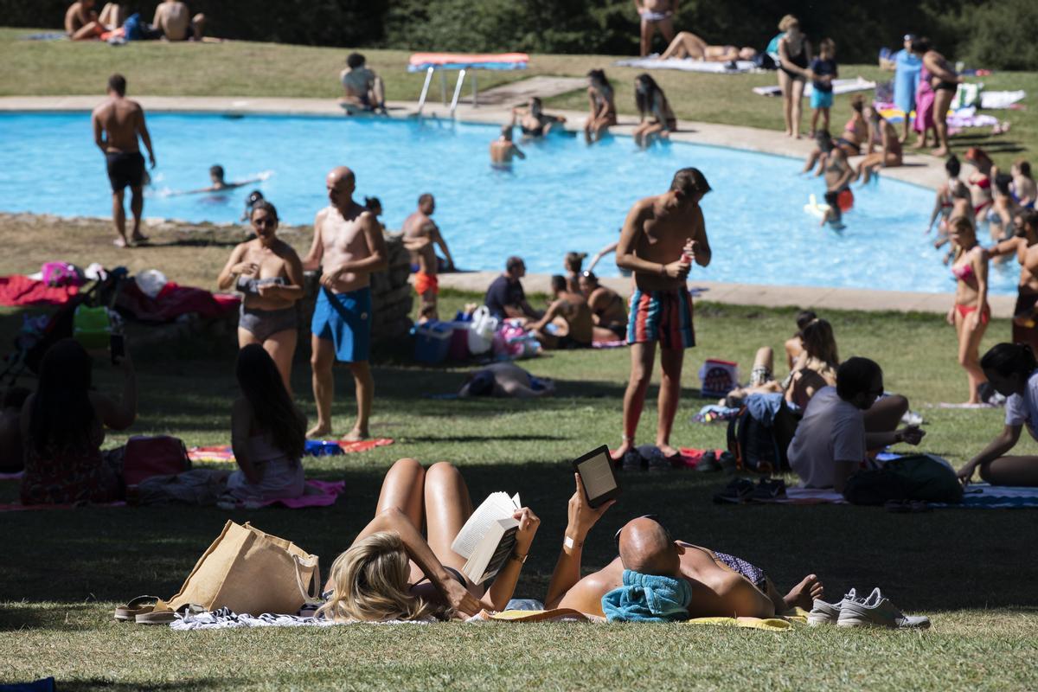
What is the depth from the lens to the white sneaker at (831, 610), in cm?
1075.8
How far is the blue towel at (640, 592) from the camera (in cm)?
1063.3
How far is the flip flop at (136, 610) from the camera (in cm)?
1102.3
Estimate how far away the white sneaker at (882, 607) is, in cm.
1048.4
